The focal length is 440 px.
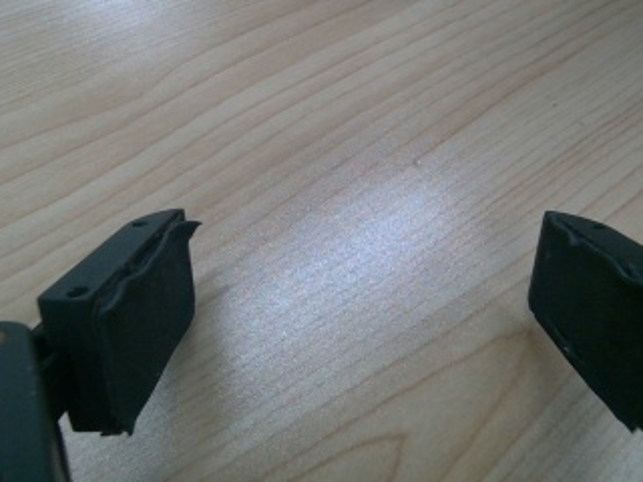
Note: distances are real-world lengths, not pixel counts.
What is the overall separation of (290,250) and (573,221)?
2.60 inches

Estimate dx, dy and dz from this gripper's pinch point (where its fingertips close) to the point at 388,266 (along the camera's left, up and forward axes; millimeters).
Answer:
(-4, -4, 2)

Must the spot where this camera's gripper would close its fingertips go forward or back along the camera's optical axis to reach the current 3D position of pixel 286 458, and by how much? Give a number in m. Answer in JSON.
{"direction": "back", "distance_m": 0.018}

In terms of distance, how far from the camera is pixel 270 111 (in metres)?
0.14

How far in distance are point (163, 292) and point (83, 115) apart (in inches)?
3.27

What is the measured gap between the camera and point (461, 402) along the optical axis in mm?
98

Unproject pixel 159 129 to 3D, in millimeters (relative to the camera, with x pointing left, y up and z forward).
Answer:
(49, 34, 133)

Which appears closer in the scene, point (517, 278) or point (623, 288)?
point (623, 288)

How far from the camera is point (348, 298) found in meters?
0.11

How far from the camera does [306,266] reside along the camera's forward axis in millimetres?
113

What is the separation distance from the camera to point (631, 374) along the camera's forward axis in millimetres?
69

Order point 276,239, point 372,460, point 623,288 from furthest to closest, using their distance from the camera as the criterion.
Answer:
point 276,239 > point 372,460 > point 623,288

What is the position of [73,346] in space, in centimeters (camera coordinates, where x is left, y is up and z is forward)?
(3.7, -1.6, 6.6)

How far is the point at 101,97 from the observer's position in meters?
0.14

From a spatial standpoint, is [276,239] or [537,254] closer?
[537,254]

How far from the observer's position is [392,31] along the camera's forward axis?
0.15 metres

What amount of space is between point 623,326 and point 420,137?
0.08 metres

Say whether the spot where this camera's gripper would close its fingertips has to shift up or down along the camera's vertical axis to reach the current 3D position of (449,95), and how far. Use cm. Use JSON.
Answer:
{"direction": "up", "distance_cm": 4.9}

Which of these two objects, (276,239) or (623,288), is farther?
(276,239)

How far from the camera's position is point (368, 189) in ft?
0.41

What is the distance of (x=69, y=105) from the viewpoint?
0.14m

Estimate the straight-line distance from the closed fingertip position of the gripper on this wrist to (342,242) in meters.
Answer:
0.009

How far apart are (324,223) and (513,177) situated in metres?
0.06

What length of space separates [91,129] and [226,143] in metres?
0.04

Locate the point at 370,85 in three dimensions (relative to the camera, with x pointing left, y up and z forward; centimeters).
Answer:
(-1.6, 5.1, 14.2)

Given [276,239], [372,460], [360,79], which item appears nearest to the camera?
[372,460]
